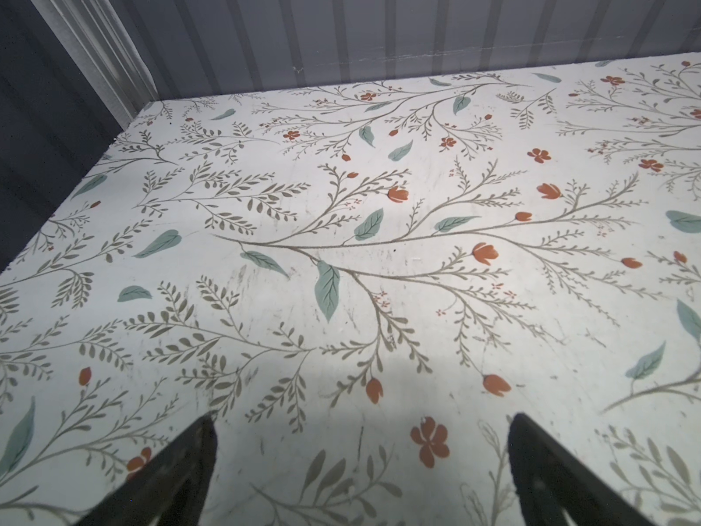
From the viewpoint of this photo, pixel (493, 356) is 0.144 m away.
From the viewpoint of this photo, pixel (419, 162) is 0.237 m away.
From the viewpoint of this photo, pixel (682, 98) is 0.248 m away.
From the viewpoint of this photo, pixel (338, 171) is 0.241 m away.
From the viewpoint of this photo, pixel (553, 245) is 0.177 m away.
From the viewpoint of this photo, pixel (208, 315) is 0.178 m away.
